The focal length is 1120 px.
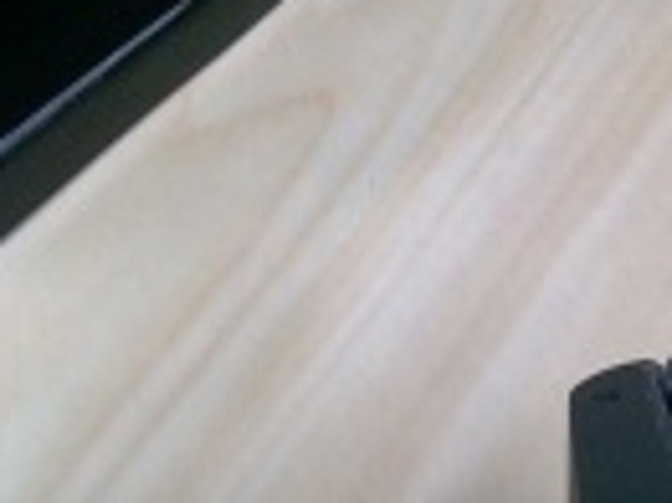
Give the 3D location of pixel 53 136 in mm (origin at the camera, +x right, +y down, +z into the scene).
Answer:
(-39, -16, 172)

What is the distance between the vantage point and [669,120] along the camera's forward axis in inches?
7.68

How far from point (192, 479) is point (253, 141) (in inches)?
2.45

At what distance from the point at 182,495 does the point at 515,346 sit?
5.1cm

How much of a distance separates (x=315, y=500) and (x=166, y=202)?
5.6cm

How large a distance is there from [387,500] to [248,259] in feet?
0.15

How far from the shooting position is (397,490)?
0.481 feet

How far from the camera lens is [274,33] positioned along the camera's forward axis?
0.21 m

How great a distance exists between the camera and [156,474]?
0.486 ft

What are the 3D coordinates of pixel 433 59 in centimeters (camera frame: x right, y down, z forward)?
(1.8, -3.4, 20.3)

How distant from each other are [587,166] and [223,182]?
0.06 m

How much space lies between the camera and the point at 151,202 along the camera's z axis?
179mm

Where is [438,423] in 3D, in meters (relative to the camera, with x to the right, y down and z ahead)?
(0.014, 0.024, 0.153)

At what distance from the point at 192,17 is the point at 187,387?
0.07 metres

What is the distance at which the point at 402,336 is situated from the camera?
0.535ft

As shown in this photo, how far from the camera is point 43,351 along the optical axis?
160 mm

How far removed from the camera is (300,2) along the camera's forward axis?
0.693 ft

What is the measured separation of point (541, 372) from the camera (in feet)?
0.52
